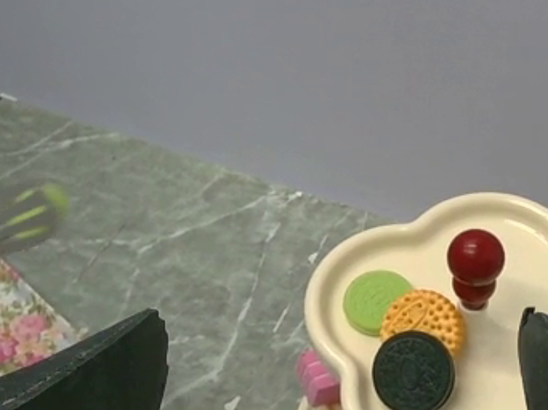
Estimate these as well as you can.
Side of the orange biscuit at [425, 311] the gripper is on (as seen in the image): left
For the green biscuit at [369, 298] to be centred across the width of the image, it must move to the left.
